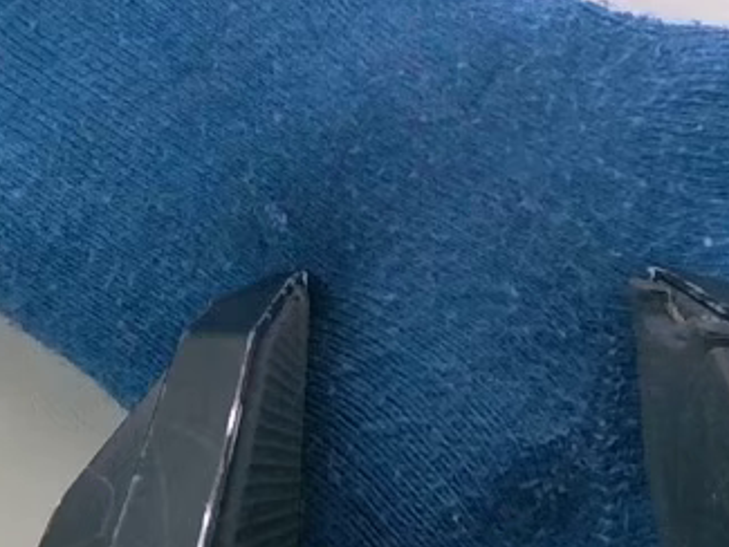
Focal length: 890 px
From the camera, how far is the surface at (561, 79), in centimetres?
around 11.1 centimetres
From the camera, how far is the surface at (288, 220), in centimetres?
around 10.5 centimetres
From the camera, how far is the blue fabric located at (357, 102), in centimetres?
around 11.1 centimetres
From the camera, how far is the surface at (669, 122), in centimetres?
around 10.6 centimetres
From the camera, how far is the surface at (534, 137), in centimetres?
around 10.8 centimetres
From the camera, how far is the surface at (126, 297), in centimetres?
around 10.0 centimetres
